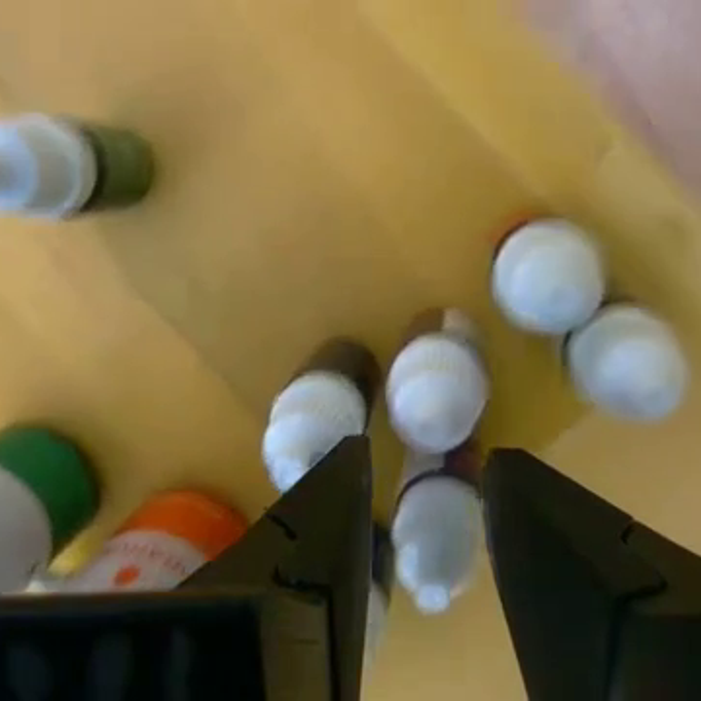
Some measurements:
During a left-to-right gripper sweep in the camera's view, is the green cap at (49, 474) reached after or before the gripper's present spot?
before

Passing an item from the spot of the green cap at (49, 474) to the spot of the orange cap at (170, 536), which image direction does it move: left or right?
right

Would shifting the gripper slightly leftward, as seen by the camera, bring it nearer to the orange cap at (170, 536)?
yes

